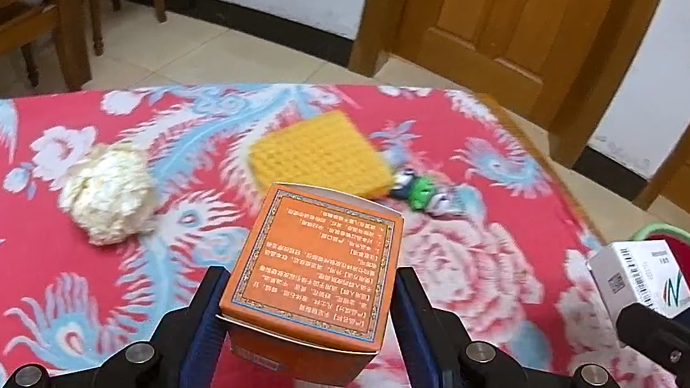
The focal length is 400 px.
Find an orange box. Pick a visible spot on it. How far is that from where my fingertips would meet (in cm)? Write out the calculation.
Where the fingertips would meet: at (314, 277), depth ≈ 13.1 cm
Orange box: at (317, 274), depth ≈ 10.5 cm
Forward = object depth - fingertip depth = 10.5 - 13.1 = -2.6 cm
Right of the fingertips ≈ 0.1 cm
Down from the fingertips ≈ -0.7 cm
Distance = √(forward² + right² + down²) = √((-2.6)² + 0.1² + (-0.7)²) = 2.7 cm
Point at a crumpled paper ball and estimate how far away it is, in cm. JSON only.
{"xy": [109, 194], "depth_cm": 19.2}
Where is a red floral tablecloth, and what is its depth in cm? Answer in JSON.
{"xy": [67, 313], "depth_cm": 18.0}
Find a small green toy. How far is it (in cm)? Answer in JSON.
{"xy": [419, 191], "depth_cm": 27.6}
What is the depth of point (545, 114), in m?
1.462
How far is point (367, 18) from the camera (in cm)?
138.3
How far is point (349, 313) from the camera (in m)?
0.099
